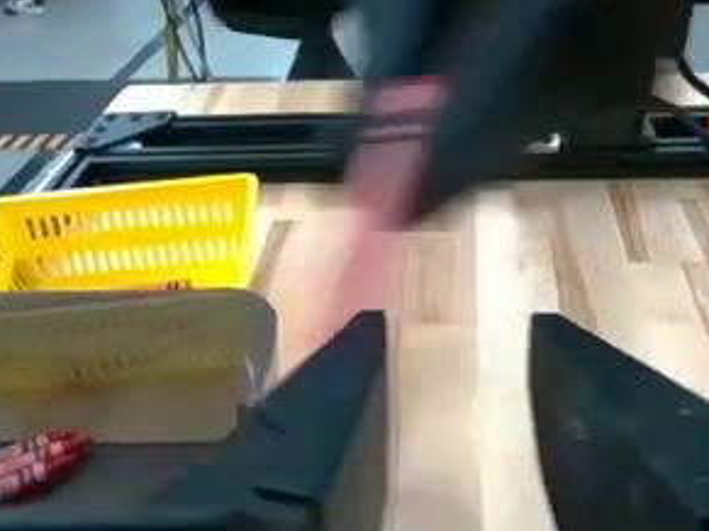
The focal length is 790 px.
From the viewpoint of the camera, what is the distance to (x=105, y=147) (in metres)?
0.577

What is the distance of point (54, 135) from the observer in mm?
2616

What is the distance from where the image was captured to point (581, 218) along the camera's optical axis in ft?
1.596

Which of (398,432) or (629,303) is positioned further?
(629,303)

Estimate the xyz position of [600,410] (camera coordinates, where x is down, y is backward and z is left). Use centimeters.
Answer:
(1.4, -7.9, -2.5)

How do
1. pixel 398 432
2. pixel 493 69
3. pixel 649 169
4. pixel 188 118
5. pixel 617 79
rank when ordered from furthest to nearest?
1. pixel 188 118
2. pixel 649 169
3. pixel 398 432
4. pixel 617 79
5. pixel 493 69

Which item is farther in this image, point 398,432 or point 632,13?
point 398,432

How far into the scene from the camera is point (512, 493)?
0.329 m

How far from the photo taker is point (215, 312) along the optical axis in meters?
0.328

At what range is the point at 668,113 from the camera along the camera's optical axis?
1.784 ft

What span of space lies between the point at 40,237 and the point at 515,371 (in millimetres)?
279

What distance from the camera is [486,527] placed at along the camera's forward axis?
12.49 inches

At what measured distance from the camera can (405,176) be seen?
12.8 cm

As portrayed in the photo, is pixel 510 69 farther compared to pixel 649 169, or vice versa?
pixel 649 169

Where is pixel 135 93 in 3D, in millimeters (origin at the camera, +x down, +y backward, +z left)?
(-154, -704, 195)

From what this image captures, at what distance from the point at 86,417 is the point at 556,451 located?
32.6 cm

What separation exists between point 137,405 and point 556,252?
24.6cm

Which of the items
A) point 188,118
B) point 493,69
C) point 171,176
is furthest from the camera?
point 188,118

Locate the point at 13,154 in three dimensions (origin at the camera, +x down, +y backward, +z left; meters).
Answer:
(-0.354, -2.524, 1.078)

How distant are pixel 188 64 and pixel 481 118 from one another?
0.988 meters

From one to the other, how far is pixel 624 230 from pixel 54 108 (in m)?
2.671

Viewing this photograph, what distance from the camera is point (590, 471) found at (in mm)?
82

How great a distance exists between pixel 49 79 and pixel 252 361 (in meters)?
3.025
